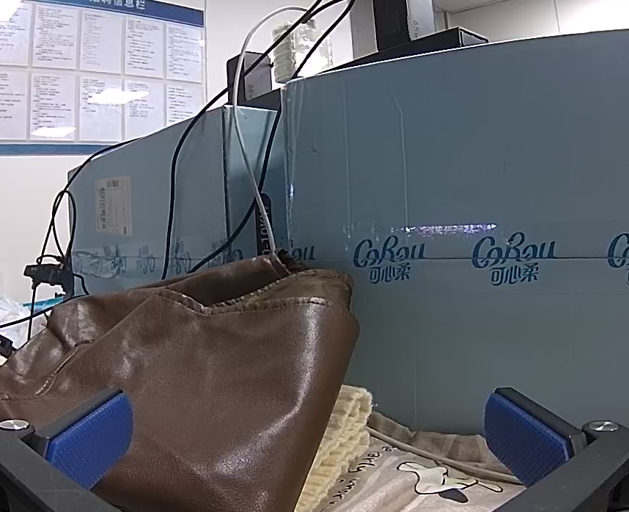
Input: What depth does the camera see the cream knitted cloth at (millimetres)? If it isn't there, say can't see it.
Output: 296 mm.
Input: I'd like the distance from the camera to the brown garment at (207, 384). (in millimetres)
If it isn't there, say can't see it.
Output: 287 mm.
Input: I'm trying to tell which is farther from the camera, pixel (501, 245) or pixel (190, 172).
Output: Pixel (190, 172).
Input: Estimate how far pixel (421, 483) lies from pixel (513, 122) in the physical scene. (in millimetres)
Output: 220 mm.
